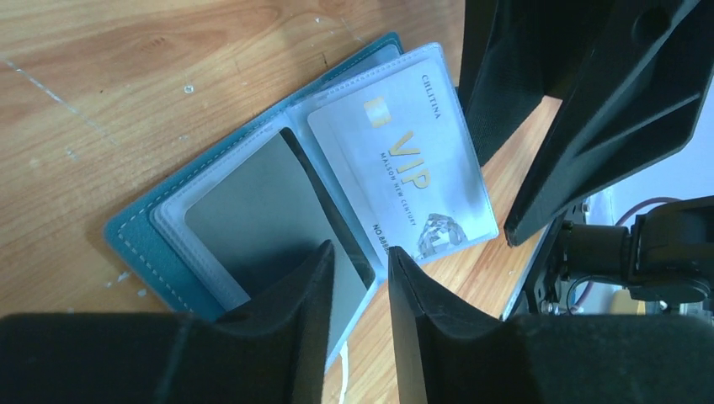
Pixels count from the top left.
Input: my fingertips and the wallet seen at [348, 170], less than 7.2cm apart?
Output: Yes
